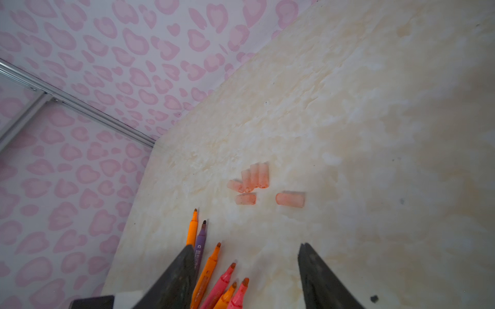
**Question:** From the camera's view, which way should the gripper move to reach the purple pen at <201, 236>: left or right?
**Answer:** left

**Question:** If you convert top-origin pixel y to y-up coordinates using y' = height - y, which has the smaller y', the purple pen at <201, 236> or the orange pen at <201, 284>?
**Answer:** the orange pen

